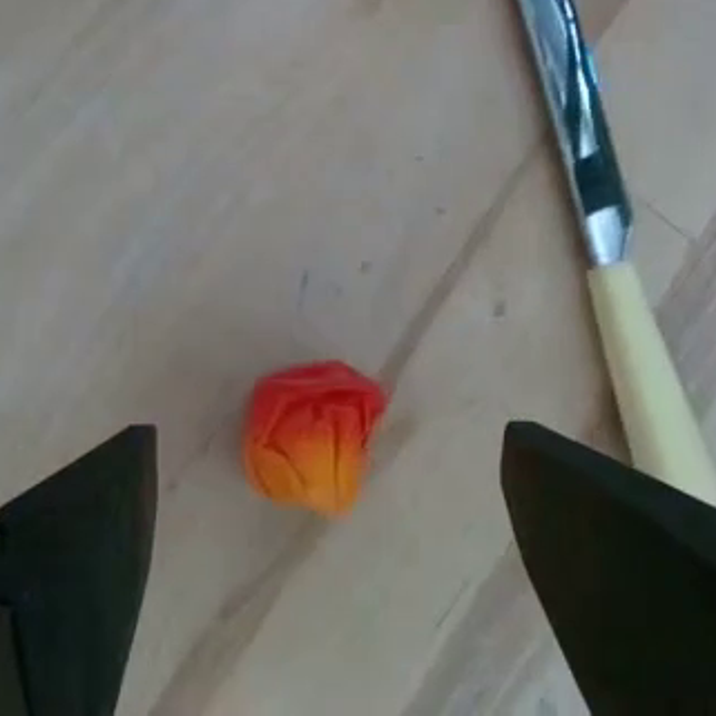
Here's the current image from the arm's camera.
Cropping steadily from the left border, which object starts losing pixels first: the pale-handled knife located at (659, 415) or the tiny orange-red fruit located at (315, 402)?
The tiny orange-red fruit.
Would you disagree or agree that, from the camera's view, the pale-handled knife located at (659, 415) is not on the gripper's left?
Agree.
